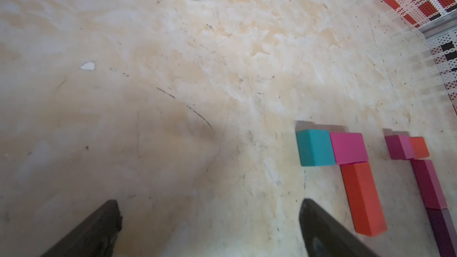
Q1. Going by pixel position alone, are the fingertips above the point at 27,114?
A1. No.

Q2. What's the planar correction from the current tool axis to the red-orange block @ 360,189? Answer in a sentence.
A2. It's 15 cm right and 6 cm down.

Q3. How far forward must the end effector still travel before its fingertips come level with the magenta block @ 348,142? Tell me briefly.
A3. 9 cm ahead.

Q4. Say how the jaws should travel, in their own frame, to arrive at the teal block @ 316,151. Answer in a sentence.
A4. The fingertips will meet the teal block @ 316,151 after a gripper-frame move of 9 cm right, 2 cm down and 7 cm forward.

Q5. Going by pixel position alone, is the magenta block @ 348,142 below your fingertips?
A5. No.

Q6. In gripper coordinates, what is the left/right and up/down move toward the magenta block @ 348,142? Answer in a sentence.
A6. It's 14 cm right and 3 cm down in the gripper's frame.

